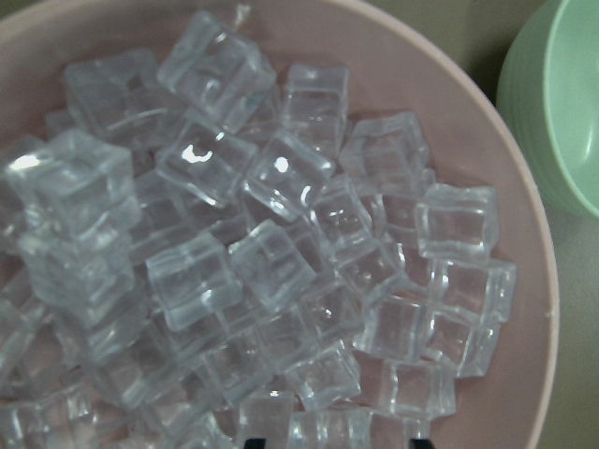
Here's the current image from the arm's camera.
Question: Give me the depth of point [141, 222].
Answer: 13.7cm

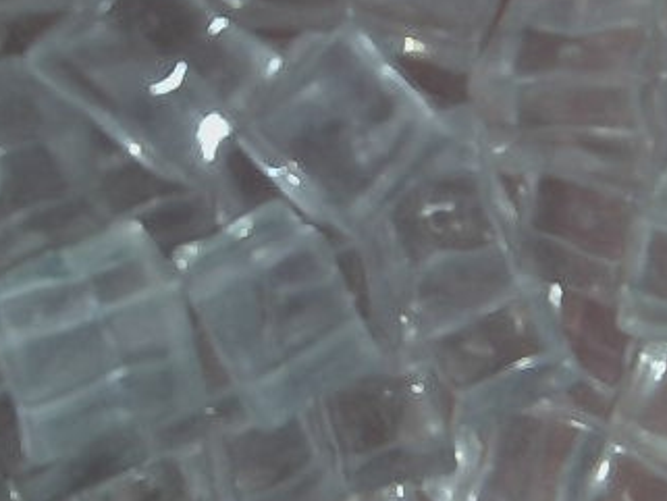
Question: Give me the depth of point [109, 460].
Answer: 14.8cm

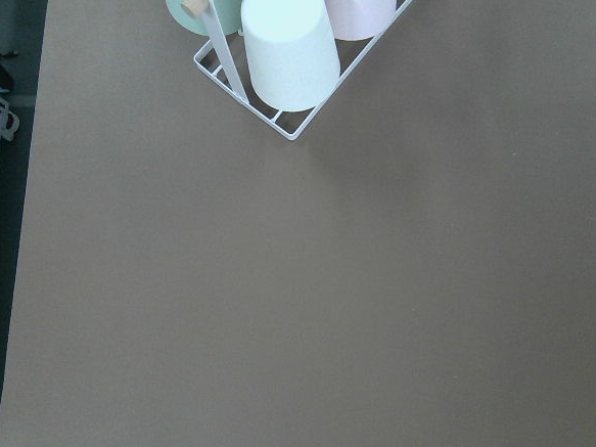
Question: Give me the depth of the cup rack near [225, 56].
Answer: 38.5cm

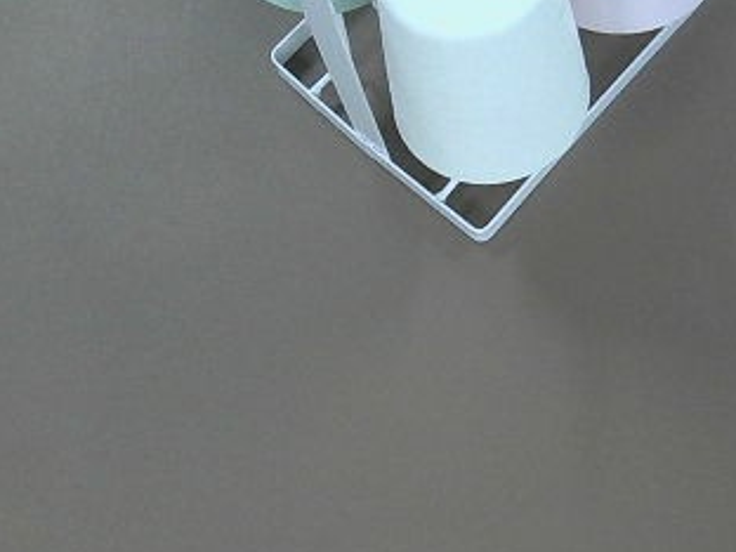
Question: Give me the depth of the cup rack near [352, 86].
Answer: 43.5cm

